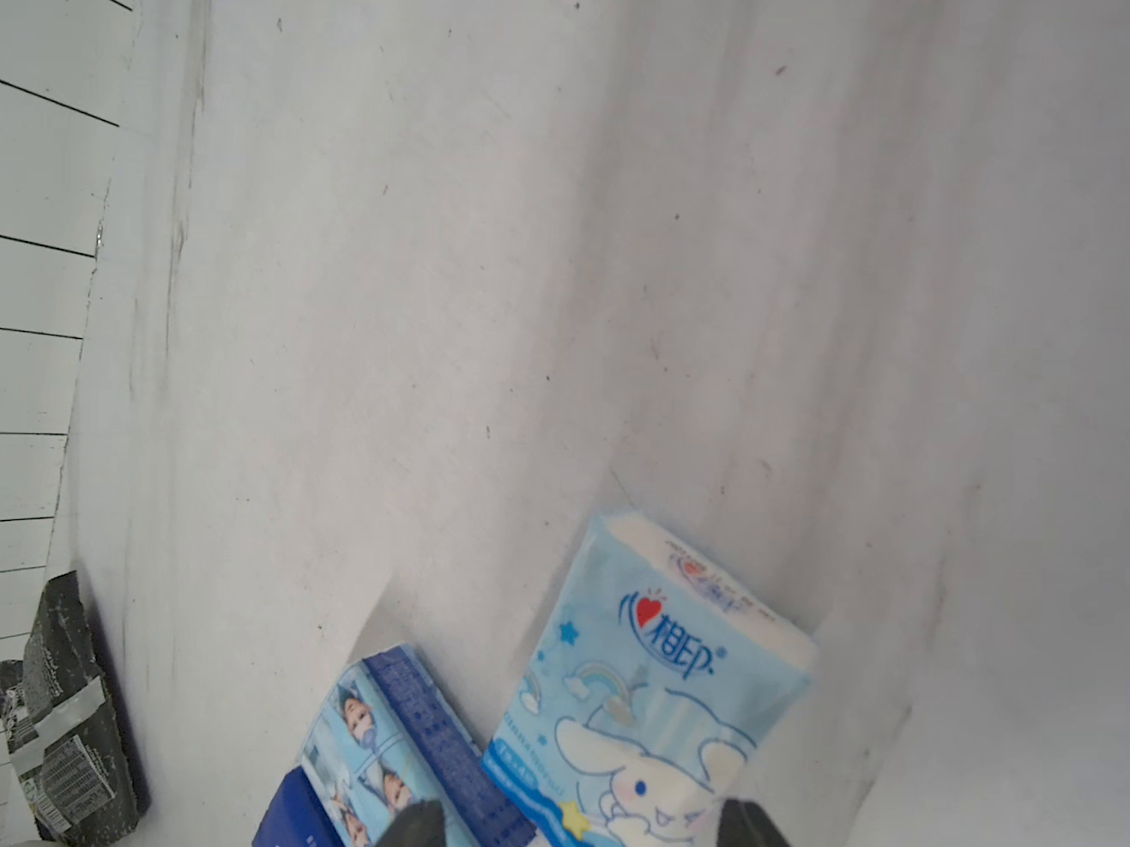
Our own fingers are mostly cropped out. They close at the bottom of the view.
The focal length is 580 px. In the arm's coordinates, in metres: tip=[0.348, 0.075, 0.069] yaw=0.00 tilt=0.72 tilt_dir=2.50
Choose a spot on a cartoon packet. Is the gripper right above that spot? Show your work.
Cartoon packet: at (659, 730)
Spot straight below the gripper: (661, 763)
Error right in the image: about 0.000 m
Error up in the image: about 0.006 m
Image right, in the arm's axes = (cos(yaw), sin(yaw)) = (cos(0.00), sin(0.00)) = (1.000, 0.000)
Image up, in the arm's axes = (-sin(yaw), cos(yaw)) = (0.000, 1.000)
Move = error right * image right + error up * image up = 0.000 * (1.000, 0.000) + 0.006 * (0.000, 1.000) = (0.000, 0.006) m
Goal = tip + move = (0.348, 0.075) + (0.000, 0.006) = (0.348, 0.081) m
Distance to move = sqrt(0.000^2 + 0.006^2) = 0.006 m
Lined up (within 0.02 m)? 0.006 < 0.02, so yes
